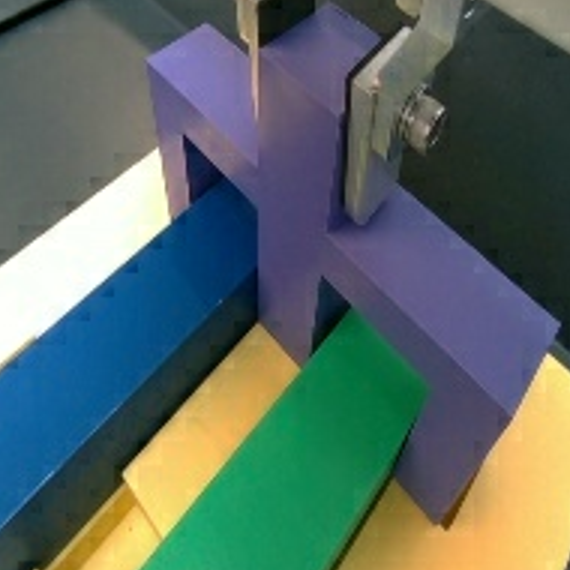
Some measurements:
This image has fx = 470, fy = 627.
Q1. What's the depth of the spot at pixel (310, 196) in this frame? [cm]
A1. Estimated at 13.6 centimeters.

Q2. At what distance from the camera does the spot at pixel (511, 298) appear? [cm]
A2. The camera is 13.1 centimeters from the spot at pixel (511, 298).

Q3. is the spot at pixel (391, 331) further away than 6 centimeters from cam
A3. Yes

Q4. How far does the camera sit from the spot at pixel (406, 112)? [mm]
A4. 108 millimeters or so.

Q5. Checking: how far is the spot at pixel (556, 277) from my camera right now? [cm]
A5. Estimated at 25.9 centimeters.

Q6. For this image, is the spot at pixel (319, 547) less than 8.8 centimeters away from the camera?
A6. No

